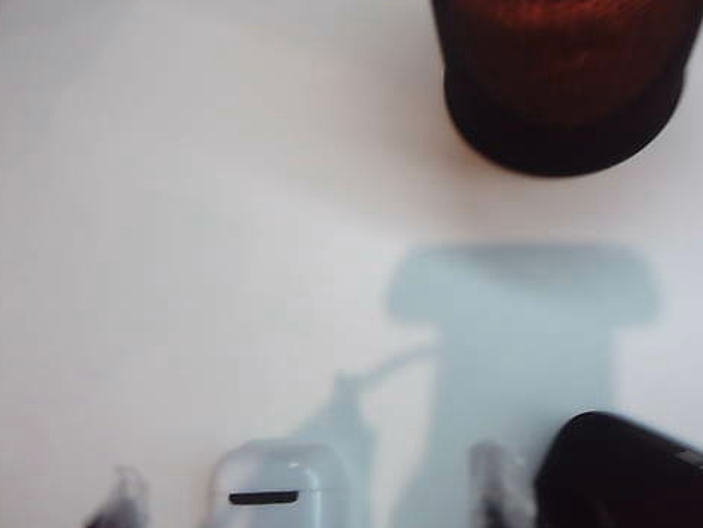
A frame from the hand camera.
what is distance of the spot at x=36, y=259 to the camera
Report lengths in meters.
0.282
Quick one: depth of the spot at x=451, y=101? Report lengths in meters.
0.252
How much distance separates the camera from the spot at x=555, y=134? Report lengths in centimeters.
22.3
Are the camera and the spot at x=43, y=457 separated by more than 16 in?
no
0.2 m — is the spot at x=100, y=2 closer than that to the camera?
no
